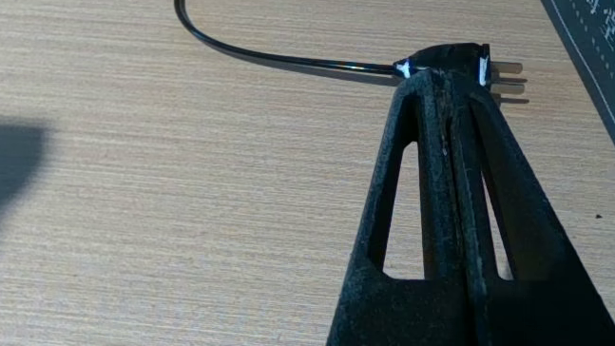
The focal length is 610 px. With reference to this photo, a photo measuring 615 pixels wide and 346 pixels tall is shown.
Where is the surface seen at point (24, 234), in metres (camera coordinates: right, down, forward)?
(-0.110, 0.023, 0.259)

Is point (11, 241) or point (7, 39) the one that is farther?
point (7, 39)

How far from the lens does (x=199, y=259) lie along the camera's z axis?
0.245 metres

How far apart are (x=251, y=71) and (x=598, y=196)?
16.7 centimetres

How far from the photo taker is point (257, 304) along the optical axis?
23.1 centimetres

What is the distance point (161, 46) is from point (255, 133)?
77mm

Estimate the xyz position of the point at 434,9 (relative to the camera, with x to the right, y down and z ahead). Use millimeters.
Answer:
(67, -86, 308)

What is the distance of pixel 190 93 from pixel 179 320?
108mm

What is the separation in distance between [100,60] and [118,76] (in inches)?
0.61

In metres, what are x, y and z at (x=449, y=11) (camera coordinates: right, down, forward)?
(0.074, -0.084, 0.306)

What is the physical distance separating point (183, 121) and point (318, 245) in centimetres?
8.9

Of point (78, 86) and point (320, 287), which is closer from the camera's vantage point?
point (320, 287)

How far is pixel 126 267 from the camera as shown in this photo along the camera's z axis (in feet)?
0.807

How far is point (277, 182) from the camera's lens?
260mm

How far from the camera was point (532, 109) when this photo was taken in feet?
0.882

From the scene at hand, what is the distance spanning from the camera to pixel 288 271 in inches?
9.33

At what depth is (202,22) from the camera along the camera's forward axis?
319 millimetres

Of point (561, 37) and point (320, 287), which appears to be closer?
point (320, 287)

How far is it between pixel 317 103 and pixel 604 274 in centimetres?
14.2

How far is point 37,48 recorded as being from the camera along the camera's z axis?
319mm

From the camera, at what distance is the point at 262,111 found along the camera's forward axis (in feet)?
0.925
